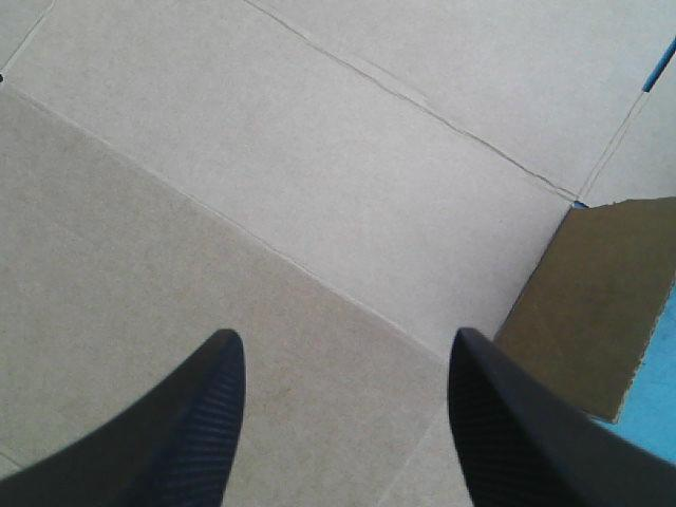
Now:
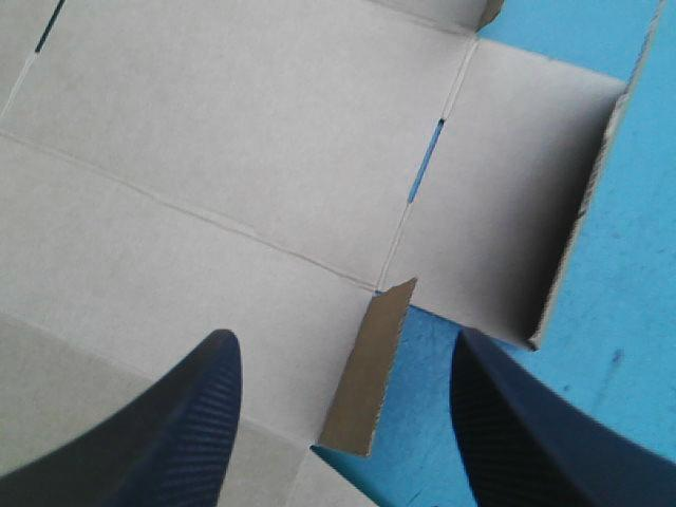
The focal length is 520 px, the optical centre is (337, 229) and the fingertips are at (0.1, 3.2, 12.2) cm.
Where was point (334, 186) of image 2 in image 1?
[543, 53]
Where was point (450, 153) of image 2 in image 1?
out of view
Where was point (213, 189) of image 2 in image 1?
[379, 36]
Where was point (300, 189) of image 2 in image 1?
[495, 51]
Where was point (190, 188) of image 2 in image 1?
[350, 30]
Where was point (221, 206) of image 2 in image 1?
[386, 60]
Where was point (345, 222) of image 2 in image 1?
[550, 105]
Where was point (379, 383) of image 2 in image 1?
[636, 329]
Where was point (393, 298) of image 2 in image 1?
[636, 217]
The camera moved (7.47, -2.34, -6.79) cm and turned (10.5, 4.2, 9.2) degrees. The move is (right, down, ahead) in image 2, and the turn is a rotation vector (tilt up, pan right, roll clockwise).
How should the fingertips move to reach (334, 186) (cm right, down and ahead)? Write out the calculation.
In image 1: (543, 53)
Lens distortion: small
With the camera's turn undone = (543, 53) rotated by (-10.5, -4.2, -9.2) degrees = (471, 131)
Shift in x = 471 - 334 = 137 px
Pixels from centre = 471 - 337 = 134 px
Depth = (focal length × move right - pixels from centre × move ahead) / shift = (520 × 7.47 - 134 × (-6.79)) / 137 = (3884.4 - (-909.86)) / 137 = 4794.26 / 137 = 35.0 cm
Right of the camera = (x - centre x) × depth / focal length = (334 - 337) × 35.0 / 520 = -0.2 cm
Down from the camera = (y - centre y) × depth / focal length = (186 - 229) × 35.0 / 520 = -2.9 cm
From the fingertips = (right, down, depth) - fingertips = (-0.2, -2.9, 35.0) - (0.1, 3.2, 12.2) = (-0.3, -6.1, 22.8) cm
Between the fingers? no
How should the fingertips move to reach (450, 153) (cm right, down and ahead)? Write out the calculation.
In image 1: out of view, so can't triangulate
Estimated depth ≈ 35.3 cm
Right of the camera = (x - centre x) × depth / focal length = (450 - 337) × 35.3 / 520 = 7.7 cm
Down from the camera = (y - centre y) × depth / focal length = (153 - 229) × 35.3 / 520 = -5.2 cm
From the fingertips = (right, down, depth) - fingertips = (7.7, -5.2, 35.3) - (0.1, 3.2, 12.2) = (7.6, -8.4, 23.1) cm
Between the fingers? no
